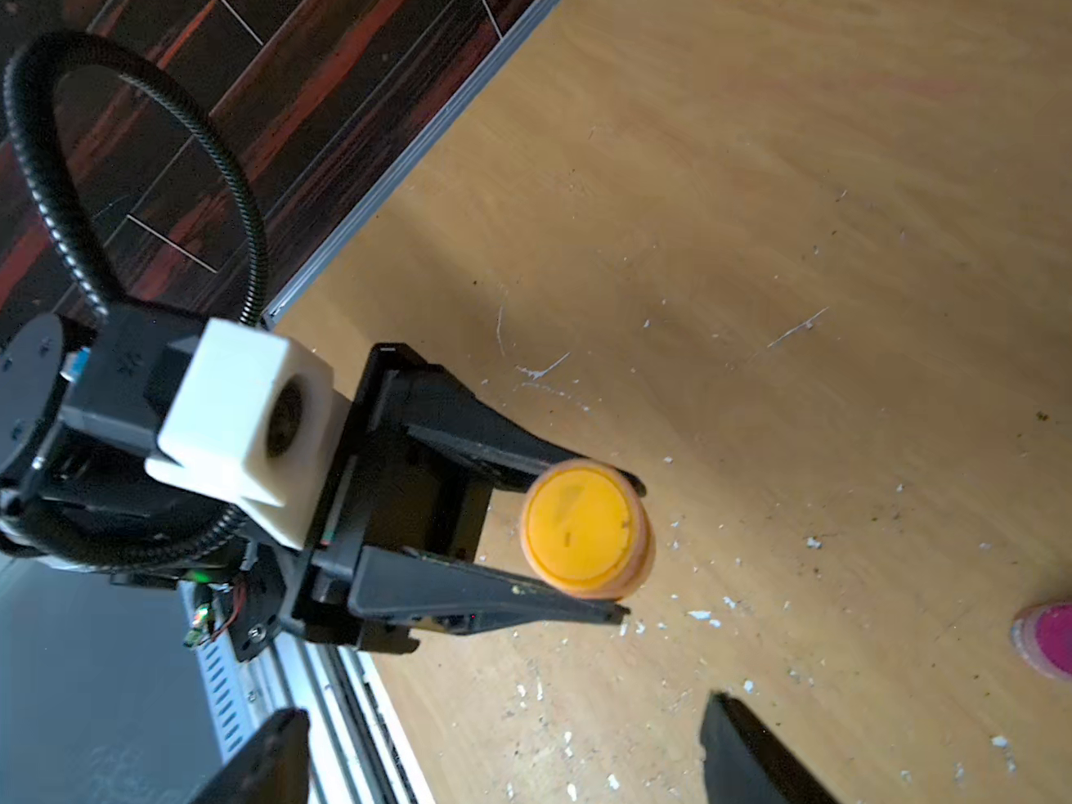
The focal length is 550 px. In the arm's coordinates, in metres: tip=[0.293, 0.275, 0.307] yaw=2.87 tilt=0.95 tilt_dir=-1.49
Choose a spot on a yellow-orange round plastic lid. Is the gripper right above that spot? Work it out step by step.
Yellow-orange round plastic lid: at (578, 521)
Where the gripper would land: (709, 690)
Error right in the picture ≈ 0.003 m
Error up in the picture ≈ 0.044 m
Picture right, in the arm's axes = (cos(yaw), sin(yaw)) = (cos(2.87), sin(2.87)) = (-0.963, 0.268)
Picture up, in the arm's axes = (-sin(yaw), cos(yaw)) = (-0.268, -0.963)
Move = error right · picture right + error up · picture up = 0.003 · (-0.963, 0.268) + 0.044 · (-0.268, -0.963) = (-0.015, -0.042) m
Target = tip + move = (0.293, 0.275) + (-0.015, -0.042) = (0.278, 0.233) m
Distance to move = √((-0.015)² + (-0.042)²) = 0.045 m
Lined up (within 0.02 m)? 0.045 ≥ 0.02, so no
